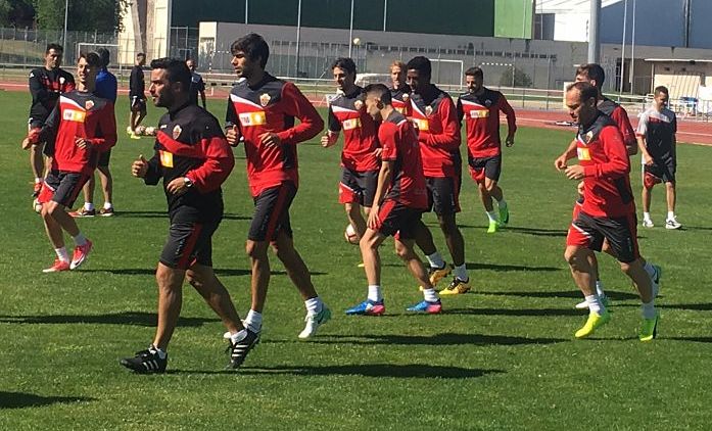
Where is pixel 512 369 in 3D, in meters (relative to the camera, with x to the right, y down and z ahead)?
(1.06, 1.04, 8.83)

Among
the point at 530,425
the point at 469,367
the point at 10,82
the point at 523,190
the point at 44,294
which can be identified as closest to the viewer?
the point at 530,425

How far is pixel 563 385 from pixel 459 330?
1948 mm

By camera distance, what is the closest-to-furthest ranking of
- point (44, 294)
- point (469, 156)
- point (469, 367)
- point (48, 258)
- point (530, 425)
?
1. point (530, 425)
2. point (469, 367)
3. point (44, 294)
4. point (48, 258)
5. point (469, 156)

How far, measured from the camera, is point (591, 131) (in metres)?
9.65

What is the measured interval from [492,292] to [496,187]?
5.07 metres

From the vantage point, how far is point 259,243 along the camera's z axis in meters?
9.16

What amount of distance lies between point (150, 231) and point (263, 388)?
8.22m

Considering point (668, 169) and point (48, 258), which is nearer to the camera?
point (48, 258)

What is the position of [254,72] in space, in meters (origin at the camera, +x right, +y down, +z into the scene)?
(-0.71, -1.01, 9.20)

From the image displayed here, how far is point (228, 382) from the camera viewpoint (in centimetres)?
820

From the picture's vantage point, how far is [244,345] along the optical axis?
8.59 meters

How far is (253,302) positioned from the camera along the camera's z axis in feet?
30.1

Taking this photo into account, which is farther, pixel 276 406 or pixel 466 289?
pixel 466 289

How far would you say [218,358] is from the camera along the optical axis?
29.1 feet

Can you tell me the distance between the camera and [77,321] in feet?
33.2

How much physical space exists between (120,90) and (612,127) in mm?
50796

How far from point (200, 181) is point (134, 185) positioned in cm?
1365

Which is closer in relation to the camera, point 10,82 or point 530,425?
point 530,425

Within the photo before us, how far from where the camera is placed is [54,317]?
10.3 m

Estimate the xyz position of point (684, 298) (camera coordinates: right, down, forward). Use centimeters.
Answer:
(304, 77, 1203)

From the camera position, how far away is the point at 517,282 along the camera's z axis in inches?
502

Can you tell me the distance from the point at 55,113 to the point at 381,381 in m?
5.82
